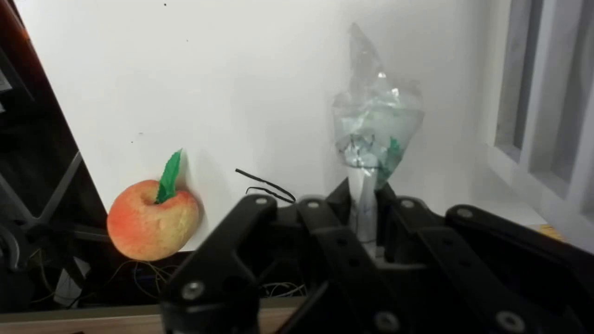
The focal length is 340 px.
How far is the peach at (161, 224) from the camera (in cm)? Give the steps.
Actual size ≈ 7.5 cm
Opposite edges: (110, 208), (192, 235)
Size in the image = √((192 − 110)² + (235 − 208)²) = 86 px
Distance from the camera = focal length × actual size / size in the image = 340 × 7.5 / 86 = 29.7 cm
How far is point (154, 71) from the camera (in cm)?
29.6
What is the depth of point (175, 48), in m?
0.286
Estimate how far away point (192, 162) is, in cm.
32.8
